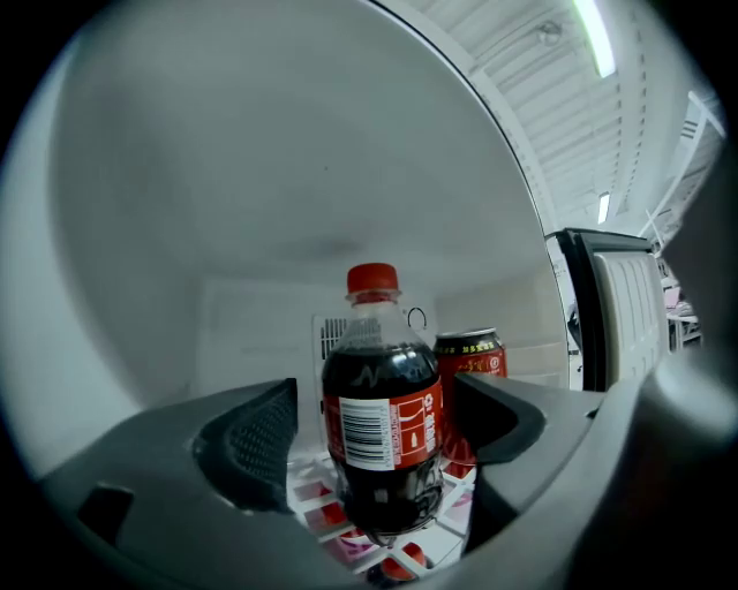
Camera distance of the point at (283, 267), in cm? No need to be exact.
~14 centimetres

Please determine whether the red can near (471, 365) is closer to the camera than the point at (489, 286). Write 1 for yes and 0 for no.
1

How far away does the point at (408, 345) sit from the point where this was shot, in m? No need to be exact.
~0.07 metres

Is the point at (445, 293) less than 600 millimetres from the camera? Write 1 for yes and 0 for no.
1

